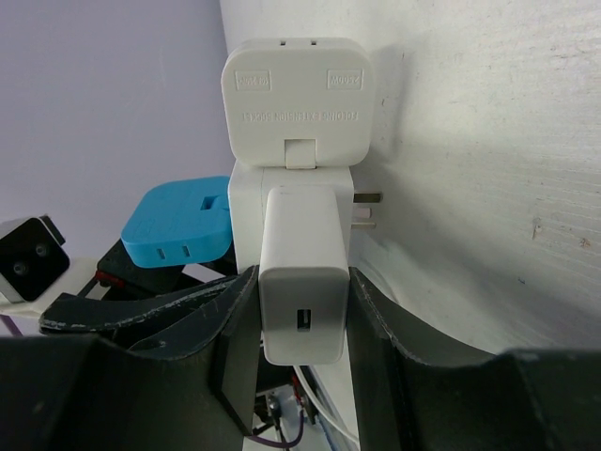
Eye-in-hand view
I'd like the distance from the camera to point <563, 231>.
It's 104 millimetres away.

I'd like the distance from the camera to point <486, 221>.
It's 133 millimetres away.

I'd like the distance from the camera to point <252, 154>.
It's 163 millimetres away.

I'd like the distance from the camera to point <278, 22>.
It's 328 millimetres away.

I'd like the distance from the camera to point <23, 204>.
It's 644 millimetres away.

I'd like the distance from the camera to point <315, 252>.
It's 126 millimetres away.

